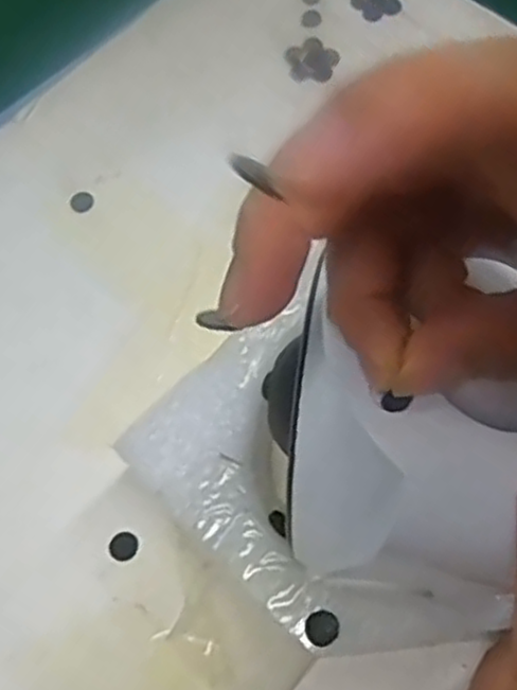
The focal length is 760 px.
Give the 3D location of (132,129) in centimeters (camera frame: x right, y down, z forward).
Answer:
(-5.7, -10.1, 35.8)

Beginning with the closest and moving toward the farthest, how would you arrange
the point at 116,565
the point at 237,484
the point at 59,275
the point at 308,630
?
the point at 308,630 < the point at 237,484 < the point at 116,565 < the point at 59,275

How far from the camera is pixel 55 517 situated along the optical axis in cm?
29.9

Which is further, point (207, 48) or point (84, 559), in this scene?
point (207, 48)

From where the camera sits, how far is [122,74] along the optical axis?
0.371 metres

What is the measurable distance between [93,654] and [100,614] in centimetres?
1.3

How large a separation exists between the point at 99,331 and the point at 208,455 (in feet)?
0.320

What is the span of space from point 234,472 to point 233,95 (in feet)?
0.645

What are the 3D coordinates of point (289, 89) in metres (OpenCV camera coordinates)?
(0.016, -0.125, 0.366)

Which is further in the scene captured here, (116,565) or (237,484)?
(116,565)

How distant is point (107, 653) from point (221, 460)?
0.081m

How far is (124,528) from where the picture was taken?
0.950ft

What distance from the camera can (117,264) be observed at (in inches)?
13.29

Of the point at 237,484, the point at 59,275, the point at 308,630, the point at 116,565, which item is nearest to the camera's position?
the point at 308,630

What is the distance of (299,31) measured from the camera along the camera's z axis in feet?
1.242

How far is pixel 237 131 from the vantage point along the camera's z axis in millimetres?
354

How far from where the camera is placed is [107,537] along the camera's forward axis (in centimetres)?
29.1

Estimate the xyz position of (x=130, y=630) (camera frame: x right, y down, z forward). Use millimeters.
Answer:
(-43, 99, 274)

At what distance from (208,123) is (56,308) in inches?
4.36

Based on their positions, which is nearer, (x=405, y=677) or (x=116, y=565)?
(x=405, y=677)

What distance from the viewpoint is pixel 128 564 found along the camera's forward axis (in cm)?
28.4

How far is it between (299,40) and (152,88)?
0.078 m

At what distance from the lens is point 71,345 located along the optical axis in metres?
0.329
